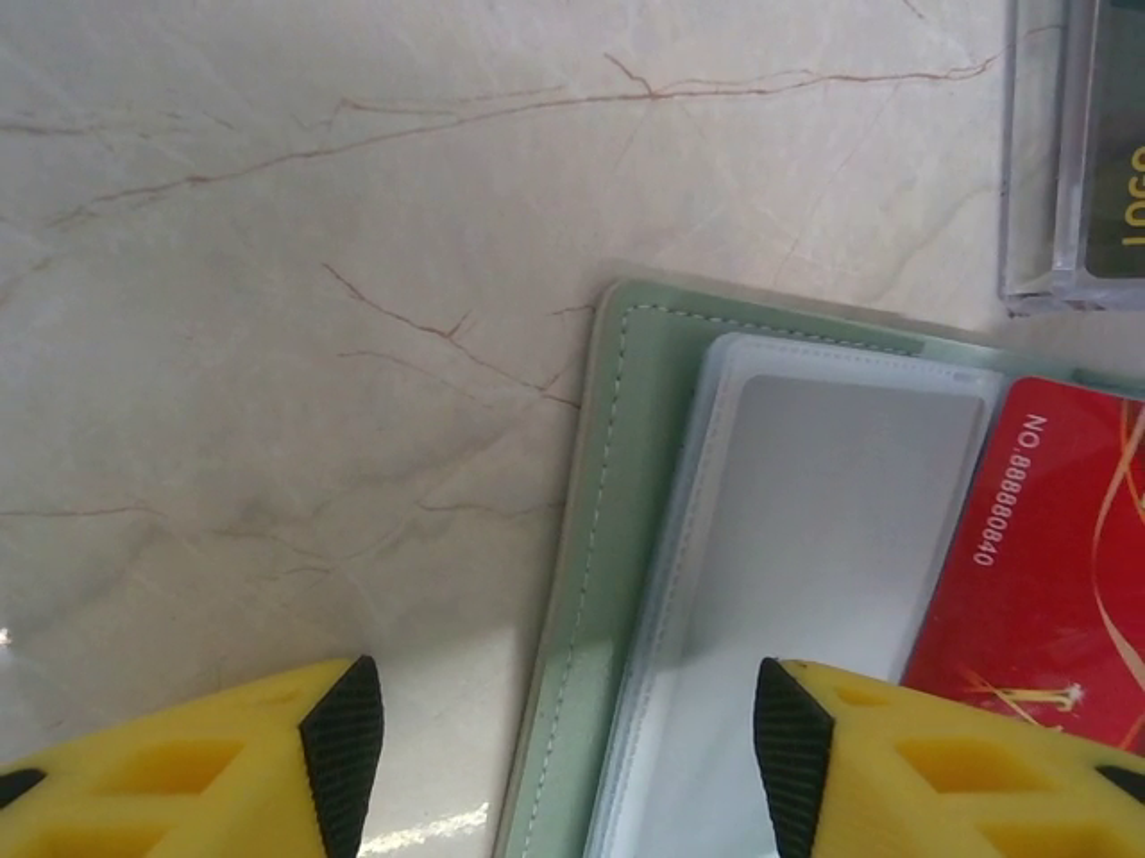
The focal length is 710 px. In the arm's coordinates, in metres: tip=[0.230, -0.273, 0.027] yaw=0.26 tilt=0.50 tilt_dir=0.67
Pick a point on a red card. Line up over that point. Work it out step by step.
Red card: pixel (1056, 555)
Where the gripper would land: (539, 662)
Gap right in the picture ≈ 0.083 m
Gap up in the picture ≈ 0.009 m
Picture right, in the arm's axes = (cos(yaw), sin(yaw)) = (cos(0.26), sin(0.26)) = (0.966, 0.257)
Picture up, in the arm's axes = (-sin(yaw), cos(yaw)) = (-0.257, 0.966)
Move = gap right × picture right + gap up × picture up = 0.083 × (0.966, 0.257) + 0.009 × (-0.257, 0.966) = (0.078, 0.030) m
Target = tip + move = (0.230, -0.273) + (0.078, 0.030) = (0.308, -0.243) m
Length of the move = √(0.078² + 0.030²) = 0.084 m
Lined up before moving (within 0.02 m)? 0.084 ≥ 0.02, so no
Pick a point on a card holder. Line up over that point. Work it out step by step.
Card holder: pixel (618, 537)
Where the gripper would land: (539, 662)
Gap right in the picture ≈ 0.012 m
Gap up in the picture ≈ 0.018 m
Picture right, in the arm's axes = (cos(yaw), sin(yaw)) = (cos(0.26), sin(0.26)) = (0.966, 0.257)
Picture up, in the arm's axes = (-sin(yaw), cos(yaw)) = (-0.257, 0.966)
Move = gap right × picture right + gap up × picture up = 0.012 × (0.966, 0.257) + 0.018 × (-0.257, 0.966) = (0.007, 0.020) m
Target = tip + move = (0.230, -0.273) + (0.007, 0.020) = (0.237, -0.253) m
Length of the move = √(0.007² + 0.020²) = 0.021 m
Lined up before moving (within 0.02 m)? 0.021 ≥ 0.02, so no
